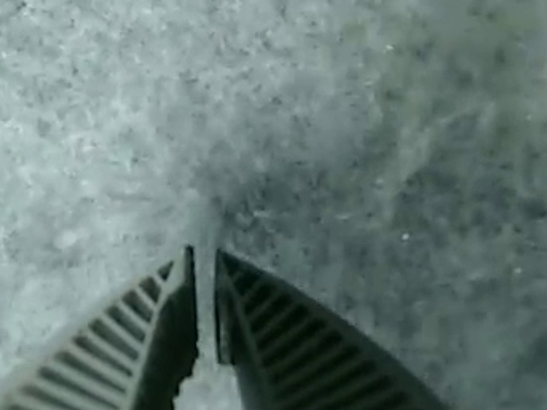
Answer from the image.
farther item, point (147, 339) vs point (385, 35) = Point (385, 35)
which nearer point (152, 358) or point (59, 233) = Point (152, 358)
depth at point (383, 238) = 0.16 m
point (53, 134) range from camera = 0.16 m
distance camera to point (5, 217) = 0.17 m
